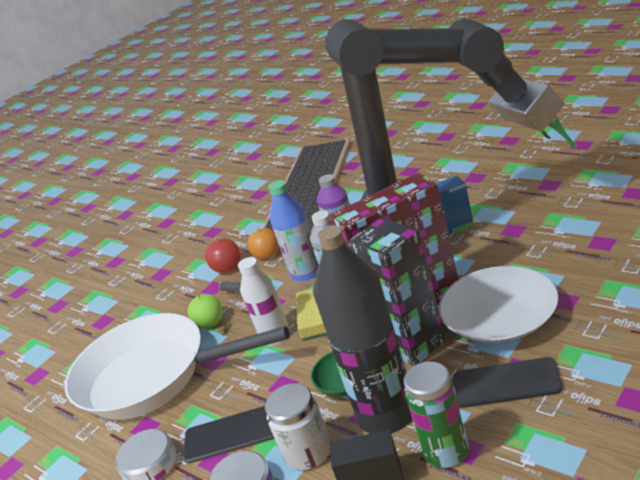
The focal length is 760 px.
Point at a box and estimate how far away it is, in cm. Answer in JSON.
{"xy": [403, 285], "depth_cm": 108.5}
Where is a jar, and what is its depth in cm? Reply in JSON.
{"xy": [298, 426], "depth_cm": 99.3}
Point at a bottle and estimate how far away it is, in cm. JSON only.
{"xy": [361, 335], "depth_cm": 96.1}
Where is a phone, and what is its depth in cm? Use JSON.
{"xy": [226, 435], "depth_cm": 112.5}
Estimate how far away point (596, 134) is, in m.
1.593
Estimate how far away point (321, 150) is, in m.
1.868
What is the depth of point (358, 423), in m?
1.075
